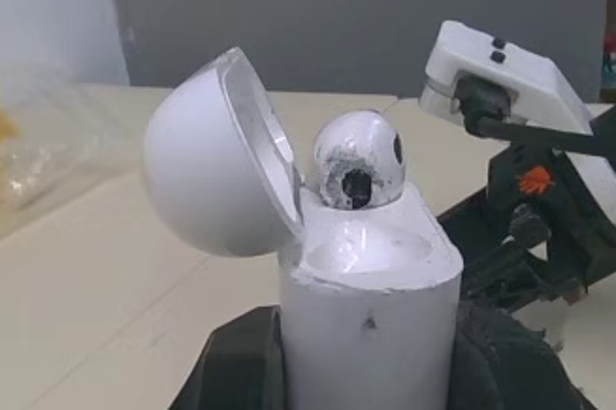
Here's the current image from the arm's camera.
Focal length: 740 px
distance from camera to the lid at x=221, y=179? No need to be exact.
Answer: approx. 3 inches
